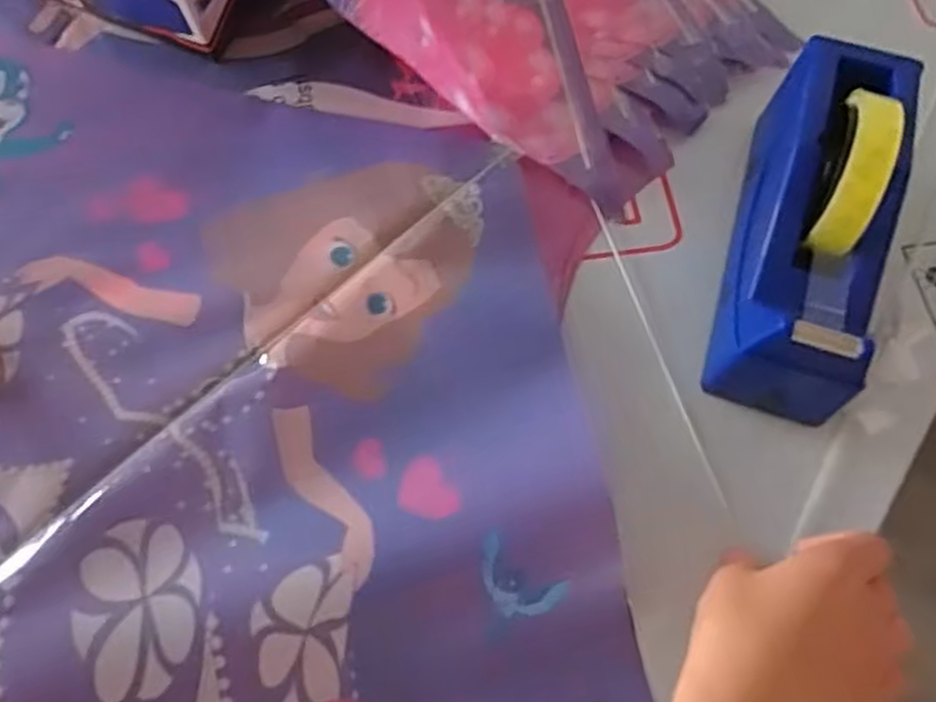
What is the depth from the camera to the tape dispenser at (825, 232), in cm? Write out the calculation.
Opposite edges: (857, 45), (778, 419)
Real size parallel to the image plane ≈ 21.3 cm
Size in pixels = √((857 - 778)² + (419 - 45)²) = 382 px
Focal length ≈ 820 px
Distance = focal length · real size / size in pixels = 820 · 21.3 / 382 = 45.7 cm
